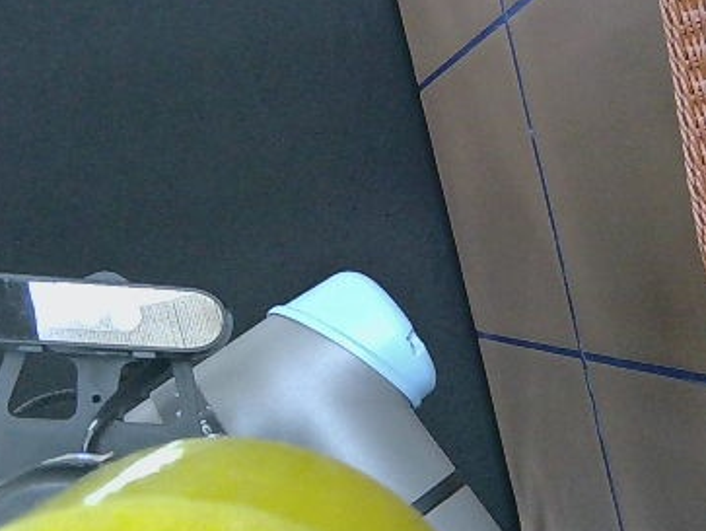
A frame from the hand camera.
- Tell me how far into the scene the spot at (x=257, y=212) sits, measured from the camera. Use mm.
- It's about 1375 millimeters away.
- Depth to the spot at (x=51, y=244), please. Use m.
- Roughly 1.327 meters from the viewpoint.
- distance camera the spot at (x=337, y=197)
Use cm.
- 139.4 centimeters, roughly.
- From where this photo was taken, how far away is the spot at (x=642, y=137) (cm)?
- That's 78.7 centimeters.
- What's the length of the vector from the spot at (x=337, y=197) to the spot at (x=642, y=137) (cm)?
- It's about 66.9 centimeters.
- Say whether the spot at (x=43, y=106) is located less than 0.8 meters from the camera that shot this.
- No
